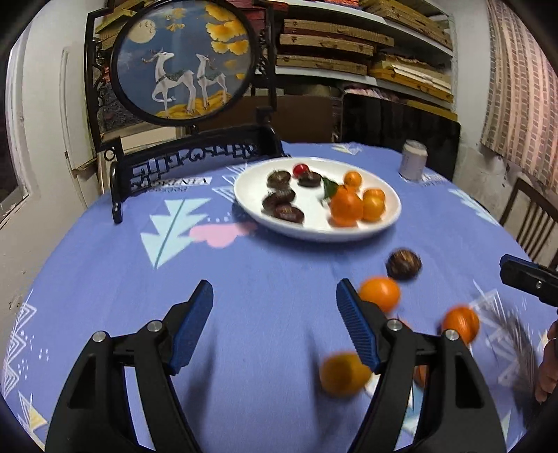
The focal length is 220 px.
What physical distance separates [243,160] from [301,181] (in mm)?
194

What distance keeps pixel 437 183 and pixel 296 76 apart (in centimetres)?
101.2

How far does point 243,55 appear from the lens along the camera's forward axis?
342 millimetres

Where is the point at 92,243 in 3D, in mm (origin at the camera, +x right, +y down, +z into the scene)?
(-289, 26, 244)

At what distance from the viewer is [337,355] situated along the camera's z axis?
0.12m

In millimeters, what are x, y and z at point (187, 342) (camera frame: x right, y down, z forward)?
(-37, 48, 74)

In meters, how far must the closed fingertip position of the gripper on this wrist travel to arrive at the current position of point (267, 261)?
0.10

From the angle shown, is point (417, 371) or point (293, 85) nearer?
point (417, 371)

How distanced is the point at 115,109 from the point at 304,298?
5.236 feet

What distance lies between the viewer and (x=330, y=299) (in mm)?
193

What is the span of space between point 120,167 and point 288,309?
0.38m

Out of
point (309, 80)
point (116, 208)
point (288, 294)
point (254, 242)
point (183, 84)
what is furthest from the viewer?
point (309, 80)

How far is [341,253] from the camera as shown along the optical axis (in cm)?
24.5

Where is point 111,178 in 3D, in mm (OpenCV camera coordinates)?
(-291, -86, 288)

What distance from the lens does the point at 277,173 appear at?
1.175 feet

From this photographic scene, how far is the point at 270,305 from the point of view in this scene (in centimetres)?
18.8

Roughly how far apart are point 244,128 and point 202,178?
149 millimetres

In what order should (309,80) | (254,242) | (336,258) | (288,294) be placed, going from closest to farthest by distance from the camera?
(288,294), (336,258), (254,242), (309,80)

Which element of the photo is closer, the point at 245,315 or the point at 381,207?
the point at 245,315

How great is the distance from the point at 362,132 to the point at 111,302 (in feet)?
4.09

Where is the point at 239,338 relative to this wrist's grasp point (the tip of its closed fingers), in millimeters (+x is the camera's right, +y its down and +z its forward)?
(-31, 57, 29)

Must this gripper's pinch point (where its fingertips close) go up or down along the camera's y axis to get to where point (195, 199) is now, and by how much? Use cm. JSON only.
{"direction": "up", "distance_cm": 8.3}

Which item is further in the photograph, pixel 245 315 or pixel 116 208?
pixel 116 208

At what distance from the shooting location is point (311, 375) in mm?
133

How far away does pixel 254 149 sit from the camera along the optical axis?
489 millimetres

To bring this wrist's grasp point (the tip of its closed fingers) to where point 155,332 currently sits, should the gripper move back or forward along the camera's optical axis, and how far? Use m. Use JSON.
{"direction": "back", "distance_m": 0.065}

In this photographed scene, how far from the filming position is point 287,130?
3.642 ft
